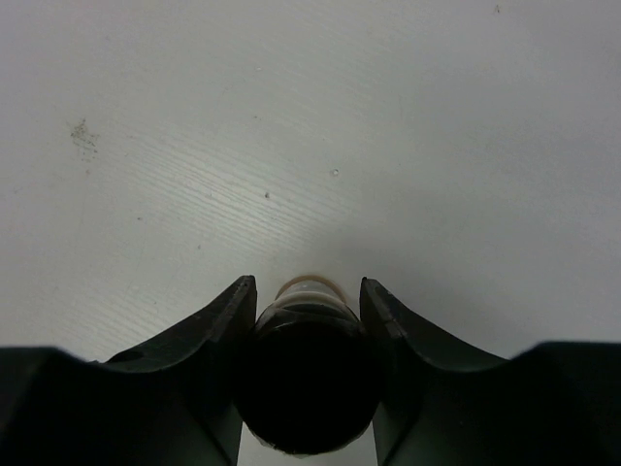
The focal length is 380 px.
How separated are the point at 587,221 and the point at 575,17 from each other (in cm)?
11.5

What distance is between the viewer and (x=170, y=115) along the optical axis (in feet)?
0.686

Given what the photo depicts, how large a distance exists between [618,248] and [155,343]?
23.8 centimetres

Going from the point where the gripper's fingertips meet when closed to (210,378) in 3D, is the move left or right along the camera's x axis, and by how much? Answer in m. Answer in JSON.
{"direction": "left", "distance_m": 0.021}

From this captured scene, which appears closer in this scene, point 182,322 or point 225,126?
point 182,322

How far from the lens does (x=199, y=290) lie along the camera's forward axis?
204 mm

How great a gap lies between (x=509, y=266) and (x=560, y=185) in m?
0.053

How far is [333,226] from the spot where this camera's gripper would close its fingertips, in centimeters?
6.4

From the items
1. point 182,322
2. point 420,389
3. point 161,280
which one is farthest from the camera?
point 161,280

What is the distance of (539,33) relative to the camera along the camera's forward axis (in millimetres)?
212

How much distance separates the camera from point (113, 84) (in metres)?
0.210

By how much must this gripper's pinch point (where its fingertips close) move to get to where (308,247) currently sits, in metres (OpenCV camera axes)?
(0.000, -0.013, 0.057)

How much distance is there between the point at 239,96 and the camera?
8.26 inches

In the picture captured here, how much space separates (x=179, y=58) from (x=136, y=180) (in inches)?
2.82

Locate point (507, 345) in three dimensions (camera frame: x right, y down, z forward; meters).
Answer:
(0.108, 0.061, 0.204)

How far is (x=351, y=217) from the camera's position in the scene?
0.678 ft

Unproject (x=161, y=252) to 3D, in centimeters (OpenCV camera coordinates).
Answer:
(-7.8, 1.1, 20.5)

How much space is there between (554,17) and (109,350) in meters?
0.307

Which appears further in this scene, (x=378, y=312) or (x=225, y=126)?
(x=225, y=126)

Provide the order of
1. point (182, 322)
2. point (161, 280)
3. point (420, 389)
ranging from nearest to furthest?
1. point (420, 389)
2. point (182, 322)
3. point (161, 280)

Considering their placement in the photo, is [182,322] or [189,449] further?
[182,322]

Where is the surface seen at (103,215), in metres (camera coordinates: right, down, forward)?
(-0.111, -0.009, 0.206)

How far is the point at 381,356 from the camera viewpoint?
0.326 feet

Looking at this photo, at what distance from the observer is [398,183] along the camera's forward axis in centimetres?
20.8

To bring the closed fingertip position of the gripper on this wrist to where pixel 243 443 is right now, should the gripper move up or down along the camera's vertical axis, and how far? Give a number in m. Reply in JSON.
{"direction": "down", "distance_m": 0.091}

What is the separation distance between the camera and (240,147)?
0.683 feet

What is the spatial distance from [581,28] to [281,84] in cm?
17.1
